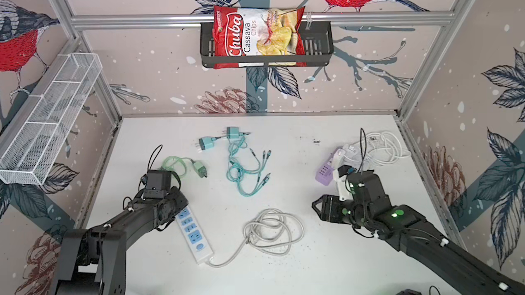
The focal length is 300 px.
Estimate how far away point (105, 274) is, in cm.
44.9
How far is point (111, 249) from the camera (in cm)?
46.2
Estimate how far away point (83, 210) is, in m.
1.026
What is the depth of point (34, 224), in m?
0.807
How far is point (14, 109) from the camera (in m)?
0.749
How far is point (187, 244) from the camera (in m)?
0.875
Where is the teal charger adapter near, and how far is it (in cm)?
(205, 143), 111.7 cm
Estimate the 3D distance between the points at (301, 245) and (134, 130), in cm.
79.1
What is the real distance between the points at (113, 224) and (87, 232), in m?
0.051
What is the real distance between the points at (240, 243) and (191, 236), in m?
0.148
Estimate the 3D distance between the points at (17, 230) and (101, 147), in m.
0.499
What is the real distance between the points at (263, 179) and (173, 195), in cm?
32.0
